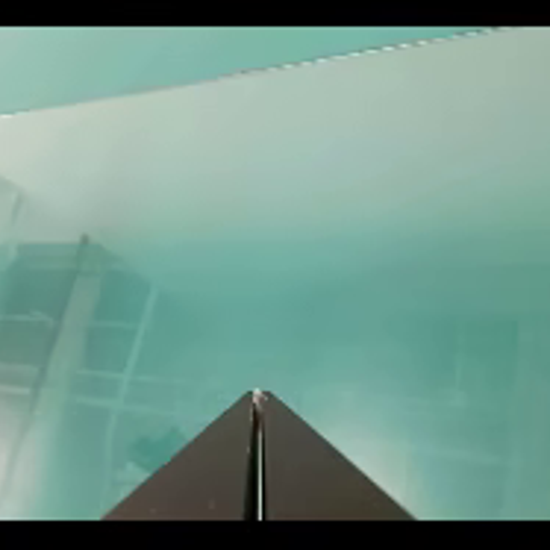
In this picture, how far from the camera is the spot at (x=339, y=404)? Answer: ~44.9 cm.
Give the depth of the spot at (x=80, y=327) relative to the camera. Answer: ~57.0 cm.
Which of the spot at (x=375, y=86) and the spot at (x=113, y=83) is at the front, depth-wise? Answer: The spot at (x=375, y=86).
Where along the depth axis is the spot at (x=110, y=275), counting from the camera? Answer: ~58.1 cm.
Camera distance of the spot at (x=204, y=454)? Answer: ~12.6 cm.
